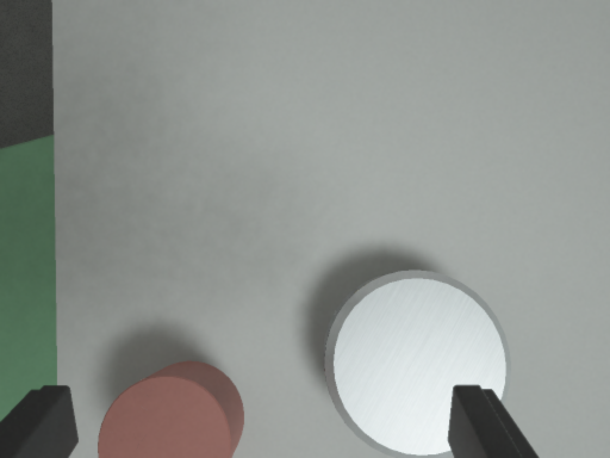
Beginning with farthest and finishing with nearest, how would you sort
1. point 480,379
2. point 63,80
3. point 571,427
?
point 63,80 → point 571,427 → point 480,379

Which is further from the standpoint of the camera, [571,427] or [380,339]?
[571,427]

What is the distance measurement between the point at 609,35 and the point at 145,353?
1.019ft

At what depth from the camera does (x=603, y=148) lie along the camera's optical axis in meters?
0.261

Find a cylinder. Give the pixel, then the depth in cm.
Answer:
(174, 415), 20.4 cm

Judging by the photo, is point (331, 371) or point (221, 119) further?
point (221, 119)

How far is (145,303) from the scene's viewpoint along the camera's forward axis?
0.253 metres

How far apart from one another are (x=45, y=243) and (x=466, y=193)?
9.10 inches

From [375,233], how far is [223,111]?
0.108 meters

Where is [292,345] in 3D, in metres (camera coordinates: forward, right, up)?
(0.249, -0.007, -0.061)

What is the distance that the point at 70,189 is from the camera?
0.261m

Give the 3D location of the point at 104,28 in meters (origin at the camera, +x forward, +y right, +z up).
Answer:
(0.273, -0.115, 0.115)

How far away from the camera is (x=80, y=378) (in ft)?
0.814

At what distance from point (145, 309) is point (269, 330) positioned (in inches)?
2.63

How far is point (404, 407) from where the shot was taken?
0.211 m

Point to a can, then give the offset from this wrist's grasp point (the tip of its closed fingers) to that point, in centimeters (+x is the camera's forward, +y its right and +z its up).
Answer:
[411, 359], offset (9.9, 5.8, -1.4)

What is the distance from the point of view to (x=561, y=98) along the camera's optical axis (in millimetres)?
265

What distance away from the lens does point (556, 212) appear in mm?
256

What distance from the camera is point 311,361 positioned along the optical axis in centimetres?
24.8
